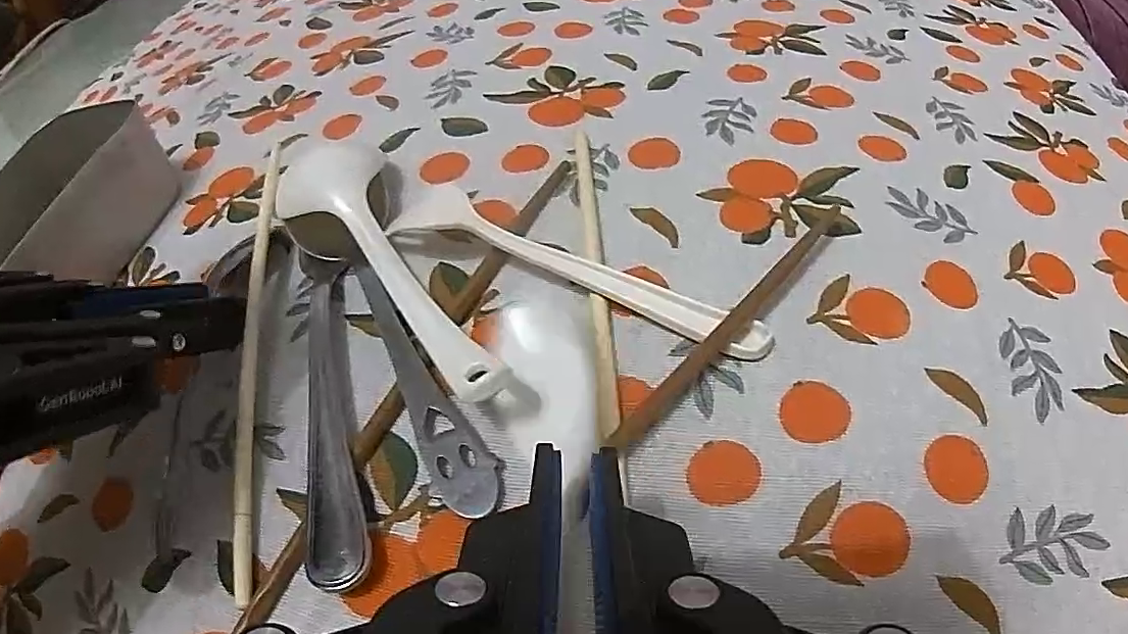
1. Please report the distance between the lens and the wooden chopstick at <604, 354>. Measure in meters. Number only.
0.187
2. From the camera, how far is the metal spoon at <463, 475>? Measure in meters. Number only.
0.164
